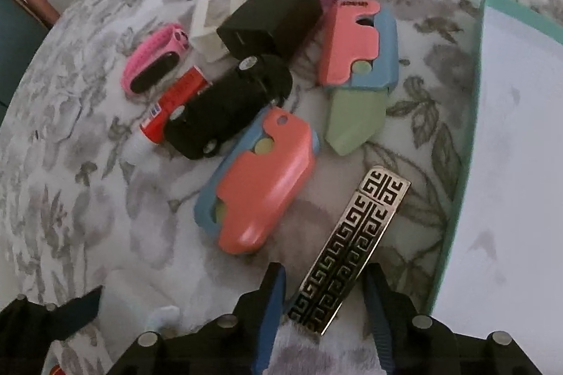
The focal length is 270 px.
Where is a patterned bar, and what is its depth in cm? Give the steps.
Position in the image: (360, 229)
Edges: (329, 237), (367, 260)
Apparent size = √((367 - 329)² + (260 - 237)²) = 44 px
Physical size ≈ 1.9 cm
Distance from the camera = focal length × physical size / apparent size = 270 × 1.9 / 44 = 11.7 cm
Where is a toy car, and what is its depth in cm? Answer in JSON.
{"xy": [214, 115], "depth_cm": 12.8}
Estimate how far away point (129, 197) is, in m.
0.151
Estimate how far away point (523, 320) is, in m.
0.105
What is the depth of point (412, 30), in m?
0.149
